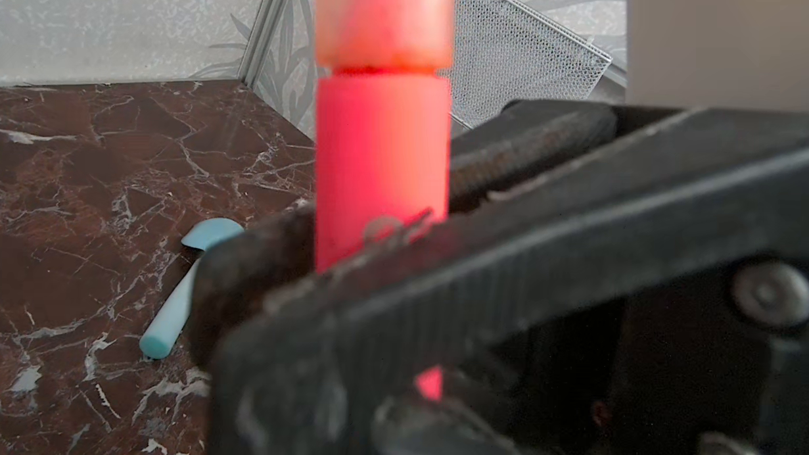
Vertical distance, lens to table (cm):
36
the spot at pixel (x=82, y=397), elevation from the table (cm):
0
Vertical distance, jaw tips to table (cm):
28
